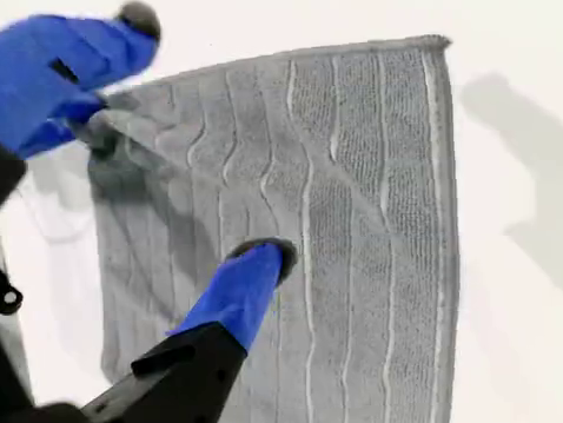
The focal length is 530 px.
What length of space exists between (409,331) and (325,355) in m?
0.06

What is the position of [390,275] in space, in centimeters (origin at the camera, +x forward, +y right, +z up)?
(20.6, 4.3, -2.5)

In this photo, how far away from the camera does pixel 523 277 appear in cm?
19.4

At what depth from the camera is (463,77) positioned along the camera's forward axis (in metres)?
0.19

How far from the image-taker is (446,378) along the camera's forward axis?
0.720ft

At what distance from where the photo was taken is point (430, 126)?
0.18 m

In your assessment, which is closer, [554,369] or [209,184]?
[554,369]

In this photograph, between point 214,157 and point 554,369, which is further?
point 214,157

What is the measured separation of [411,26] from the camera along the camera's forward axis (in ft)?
0.65

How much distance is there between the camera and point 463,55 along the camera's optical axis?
18.8 centimetres

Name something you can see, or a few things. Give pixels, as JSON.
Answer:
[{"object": "towel", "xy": [348, 269]}]

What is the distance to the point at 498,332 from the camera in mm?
208

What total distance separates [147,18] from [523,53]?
213 millimetres

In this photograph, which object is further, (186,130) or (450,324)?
(186,130)

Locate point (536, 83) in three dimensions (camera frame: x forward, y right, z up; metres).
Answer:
(0.174, 0.086, 0.043)

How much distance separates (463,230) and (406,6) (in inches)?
3.49

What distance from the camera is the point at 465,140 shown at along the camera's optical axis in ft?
0.64
